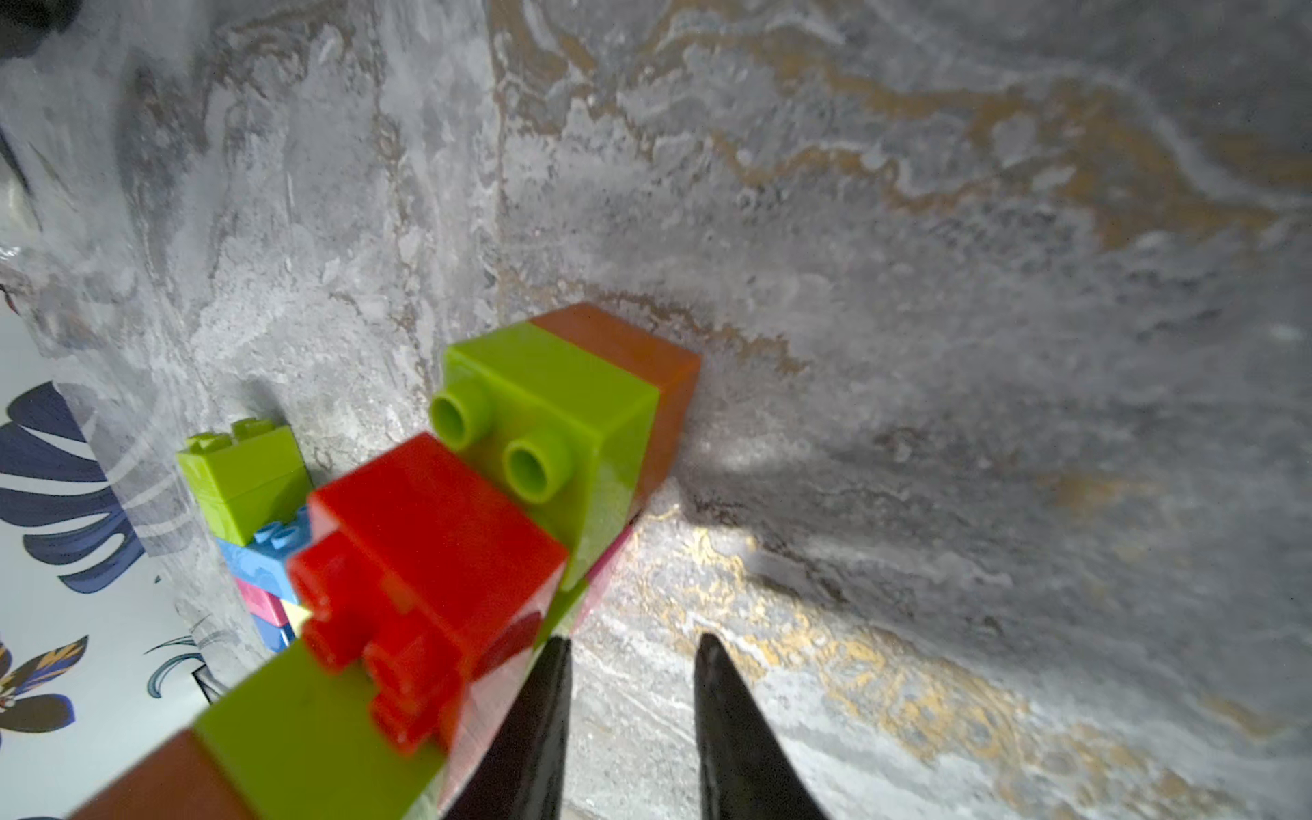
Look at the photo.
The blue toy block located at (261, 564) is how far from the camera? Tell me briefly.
I'd say 18.2 cm.
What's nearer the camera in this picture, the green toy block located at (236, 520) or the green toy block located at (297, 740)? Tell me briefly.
Should be the green toy block located at (297, 740).
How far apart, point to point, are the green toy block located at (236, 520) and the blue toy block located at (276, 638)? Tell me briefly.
Looks like 5.9 cm.
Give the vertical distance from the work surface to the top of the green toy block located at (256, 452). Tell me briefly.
Its top is 3.1 cm up.
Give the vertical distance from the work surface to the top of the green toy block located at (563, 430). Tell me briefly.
It reaches 4.3 cm.
